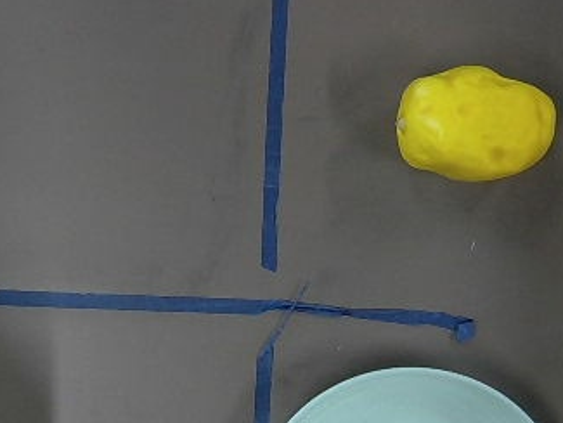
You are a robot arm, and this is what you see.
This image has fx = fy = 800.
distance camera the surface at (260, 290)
Roughly 20.1 inches.
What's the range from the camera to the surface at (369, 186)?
It's 20.4 inches away.
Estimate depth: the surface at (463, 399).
20.0 inches.
